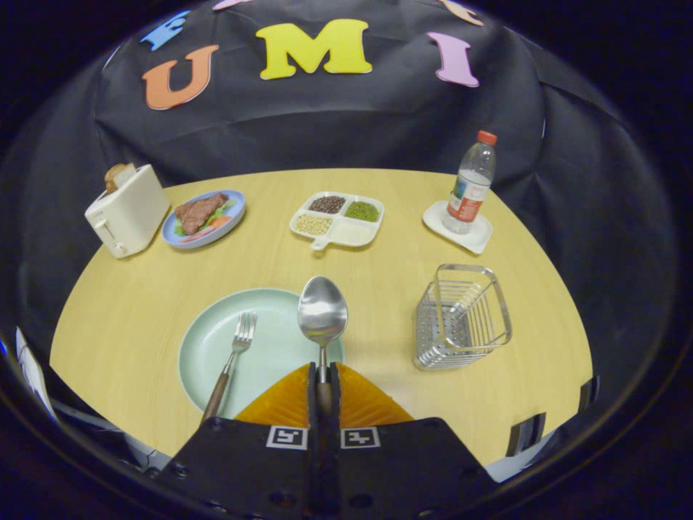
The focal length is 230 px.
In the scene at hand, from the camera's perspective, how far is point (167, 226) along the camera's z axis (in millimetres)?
388

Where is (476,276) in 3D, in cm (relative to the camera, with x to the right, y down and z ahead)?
(21.4, 3.0, 33.9)

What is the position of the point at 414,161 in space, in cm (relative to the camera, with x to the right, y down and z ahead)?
(25.6, -41.6, 76.0)

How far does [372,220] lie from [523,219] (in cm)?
81.4

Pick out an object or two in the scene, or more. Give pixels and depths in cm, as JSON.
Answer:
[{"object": "white coaster", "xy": [473, 237], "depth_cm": 40.6}]

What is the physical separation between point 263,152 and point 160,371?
0.776 metres

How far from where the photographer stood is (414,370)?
229 millimetres

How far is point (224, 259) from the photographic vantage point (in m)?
0.362

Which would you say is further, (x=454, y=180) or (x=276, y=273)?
(x=454, y=180)

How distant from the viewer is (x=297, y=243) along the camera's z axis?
1.310 feet

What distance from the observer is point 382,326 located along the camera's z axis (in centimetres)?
27.7

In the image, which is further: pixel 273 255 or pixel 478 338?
pixel 273 255

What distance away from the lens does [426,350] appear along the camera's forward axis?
21.2 centimetres

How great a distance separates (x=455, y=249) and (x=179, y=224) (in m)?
0.565

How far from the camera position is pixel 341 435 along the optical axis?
0.192ft

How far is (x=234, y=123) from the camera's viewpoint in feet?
1.900

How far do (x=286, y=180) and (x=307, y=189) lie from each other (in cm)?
9.3
